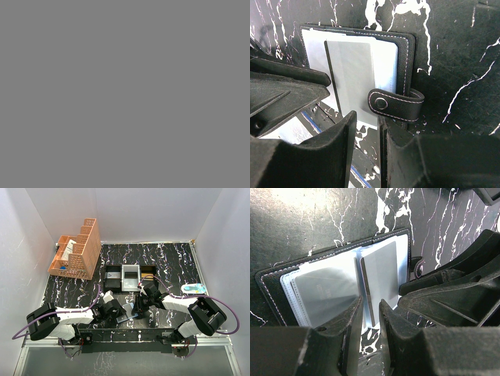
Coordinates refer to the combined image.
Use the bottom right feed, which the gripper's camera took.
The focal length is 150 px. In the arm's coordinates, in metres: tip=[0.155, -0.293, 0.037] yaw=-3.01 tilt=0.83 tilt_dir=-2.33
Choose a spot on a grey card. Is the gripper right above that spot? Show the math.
Grey card: at (383, 274)
Where the gripper would land: (365, 299)
Error right in the picture ≈ 0.024 m
Error up in the picture ≈ 0.021 m
Picture right, in the arm's axes = (cos(yaw), sin(yaw)) = (cos(-3.01), sin(-3.01)) = (-0.991, -0.131)
Picture up, in the arm's axes = (-sin(yaw), cos(yaw)) = (0.131, -0.991)
Move = error right · picture right + error up · picture up = 0.024 · (-0.991, -0.131) + 0.021 · (0.131, -0.991) = (-0.021, -0.024) m
Target = tip + move = (0.155, -0.293) + (-0.021, -0.024) = (0.134, -0.317) m
Length of the move = √((-0.021)² + (-0.024)²) = 0.032 m
Lined up (within 0.02 m)? 0.032 ≥ 0.02, so no
